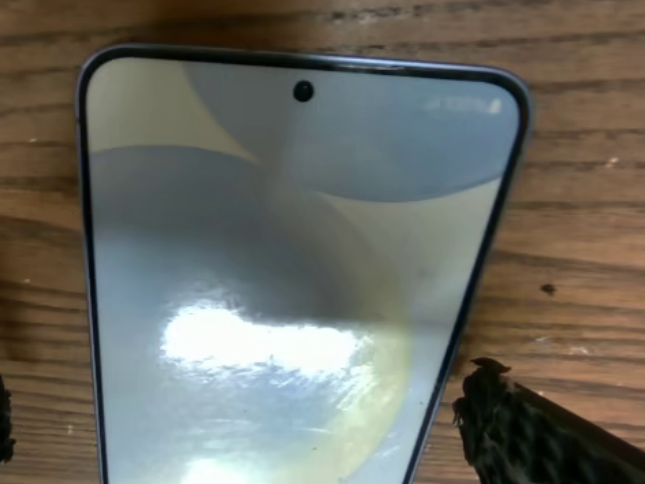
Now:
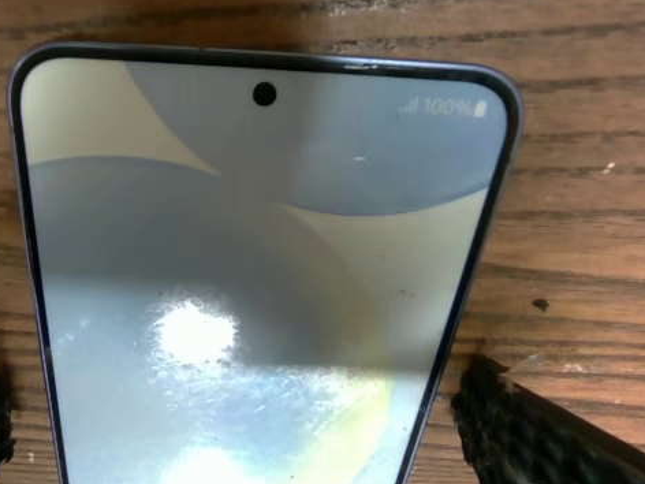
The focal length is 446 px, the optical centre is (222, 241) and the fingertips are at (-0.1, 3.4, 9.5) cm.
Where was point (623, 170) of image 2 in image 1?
[625, 165]
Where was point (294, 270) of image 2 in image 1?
[325, 250]
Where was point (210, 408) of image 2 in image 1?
[242, 381]
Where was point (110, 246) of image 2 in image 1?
[155, 228]
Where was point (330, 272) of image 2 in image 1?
[357, 254]
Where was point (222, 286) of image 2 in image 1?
[256, 265]
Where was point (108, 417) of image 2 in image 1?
[143, 389]
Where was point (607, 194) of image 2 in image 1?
[610, 187]
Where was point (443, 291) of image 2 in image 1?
[459, 274]
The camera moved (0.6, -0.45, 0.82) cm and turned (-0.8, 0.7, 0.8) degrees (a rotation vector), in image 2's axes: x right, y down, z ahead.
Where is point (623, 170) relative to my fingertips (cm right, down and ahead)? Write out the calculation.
Match in image 1: (625, 165)
Lens distortion: small
Corrected for the turn = (625, 165) rotated by (0.8, -0.7, -0.8) degrees = (615, 154)
Disparity in y = 154 − 170 = -16 px
Pixels from centre = 154 − 241 = -87 px
Depth = (focal length × move down − pixels from centre × move ahead) / disparity = (446 × (-0.45) − (-87) × 0.82) / (-16) = (-200.7 − (-71.34)) / (-16) = -129.36 / (-16) = 8.1 cm
Right of the camera = (x − centre x) × depth / focal length = (623 − 222) × 8.1 / 446 = 7.3 cm
Down from the camera = (y − centre y) × depth / focal length = (170 − 241) × 8.1 / 446 = -1.3 cm
Offset = (right, down, depth) − fingertips = (7.3, -1.3, 8.1) − (-0.1, 3.4, 9.5) = (7.4, -4.7, -1.4) cm
Would closing now pinch that exact spot? no
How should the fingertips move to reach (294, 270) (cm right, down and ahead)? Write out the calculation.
Match in image 1: (325, 250)
Lens distortion: small
Corrected for the turn = (325, 250) rotated by (0.8, -0.7, -0.8) degrees = (319, 242)
Disparity in y = 242 − 270 = -28 px
Pixels from centre = 242 − 241 = 1 px
Depth = (focal length × move down − pixels from centre × move ahead) / disparity = (446 × (-0.45) − 1 × 0.82) / (-28) = (-200.7 − 0.82) / (-28) = -201.52 / (-28) = 7.2 cm
Right of the camera = (x − centre x) × depth / focal length = (294 − 222) × 7.2 / 446 = 1.2 cm
Down from the camera = (y − centre y) × depth / focal length = (270 − 241) × 7.2 / 446 = 0.5 cm
Offset = (right, down, depth) − fingertips = (1.2, 0.5, 7.2) − (-0.1, 3.4, 9.5) = (1.3, -2.9, -2.3) cm
Would closing now pinch that exact spot? no
